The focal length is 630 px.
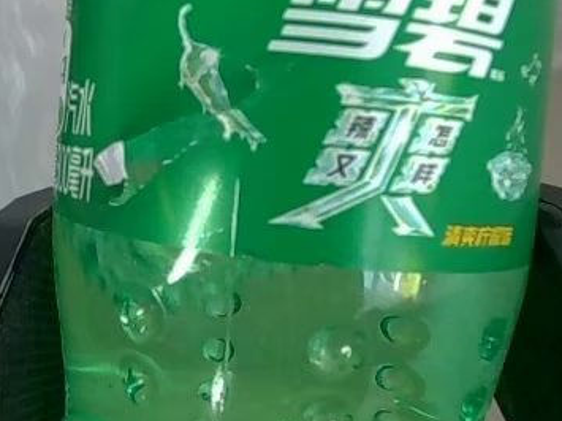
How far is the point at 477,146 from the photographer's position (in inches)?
2.63

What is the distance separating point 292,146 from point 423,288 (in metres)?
0.021

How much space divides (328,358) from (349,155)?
0.022 meters

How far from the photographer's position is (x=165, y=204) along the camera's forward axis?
0.065 m

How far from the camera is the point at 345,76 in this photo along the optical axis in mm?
62

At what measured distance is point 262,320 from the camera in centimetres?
6.8

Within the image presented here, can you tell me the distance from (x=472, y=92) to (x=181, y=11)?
3.1 centimetres

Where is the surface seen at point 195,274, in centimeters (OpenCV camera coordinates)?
(-0.9, 0.7, 6.7)

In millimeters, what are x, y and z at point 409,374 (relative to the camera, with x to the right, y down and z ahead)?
(14, 18, 71)

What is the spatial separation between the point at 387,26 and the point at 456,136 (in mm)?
14

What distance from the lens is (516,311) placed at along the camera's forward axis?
0.251 ft

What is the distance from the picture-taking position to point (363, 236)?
6.5 centimetres

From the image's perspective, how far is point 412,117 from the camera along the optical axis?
6.4 cm

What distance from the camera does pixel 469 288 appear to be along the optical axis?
70 mm

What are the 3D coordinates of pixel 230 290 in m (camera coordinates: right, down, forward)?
(-0.005, 0.008, 0.067)

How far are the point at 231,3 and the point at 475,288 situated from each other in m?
0.040

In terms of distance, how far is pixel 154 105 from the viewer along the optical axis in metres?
0.064
